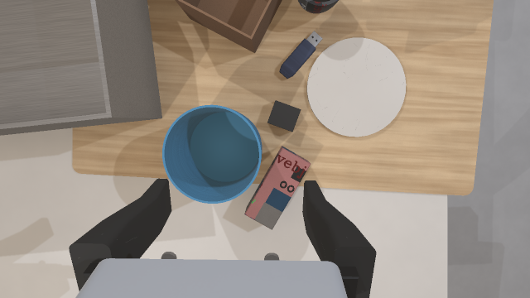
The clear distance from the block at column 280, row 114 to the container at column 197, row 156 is 0.5 in.
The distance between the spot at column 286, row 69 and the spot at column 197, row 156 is 5.1 in.
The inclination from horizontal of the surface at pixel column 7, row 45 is 0°.
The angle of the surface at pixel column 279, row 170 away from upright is 90°.
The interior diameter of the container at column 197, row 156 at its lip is 3.0 in.
